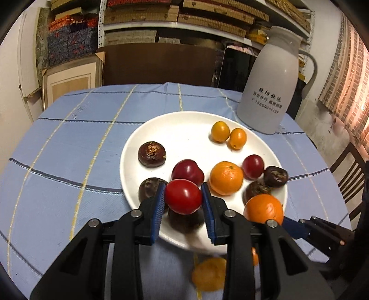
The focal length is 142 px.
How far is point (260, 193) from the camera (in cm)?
16.4
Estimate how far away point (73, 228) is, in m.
0.124
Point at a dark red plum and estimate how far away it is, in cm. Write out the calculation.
Pixel: (188, 172)
Opposite edges: (173, 168), (204, 175)
Size in pixels = √((204 − 173)² + (175 − 168)²) = 32 px
Real size ≈ 3.9 cm
Depth = focal length × real size ÷ size in pixels = 142 × 3.9 ÷ 32 = 17.3 cm
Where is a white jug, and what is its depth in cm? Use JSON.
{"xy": [274, 81], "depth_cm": 25.4}
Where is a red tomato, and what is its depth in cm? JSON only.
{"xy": [183, 196], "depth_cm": 10.5}
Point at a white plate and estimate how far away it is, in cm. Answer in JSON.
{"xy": [184, 128], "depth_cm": 27.7}
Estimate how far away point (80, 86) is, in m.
0.783
